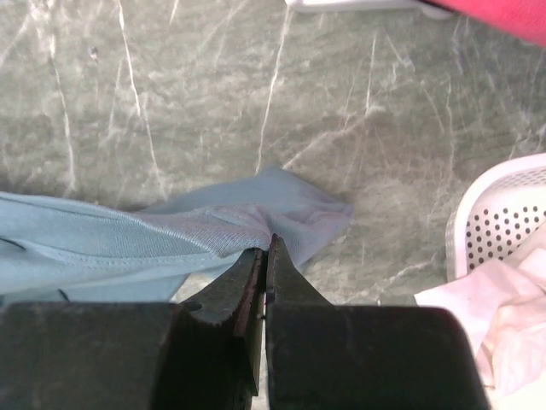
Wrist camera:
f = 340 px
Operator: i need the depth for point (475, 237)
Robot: Approx. 373 millimetres.
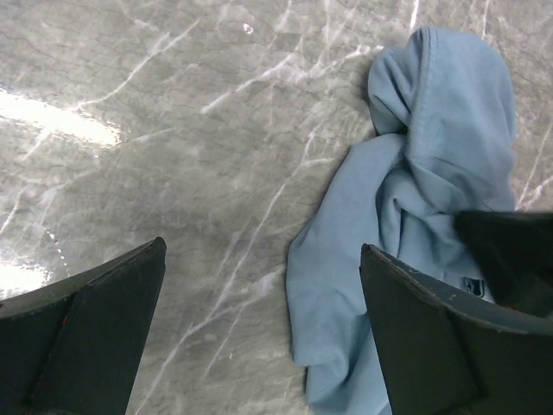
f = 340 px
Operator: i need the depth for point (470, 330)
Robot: Approx. 65 millimetres.
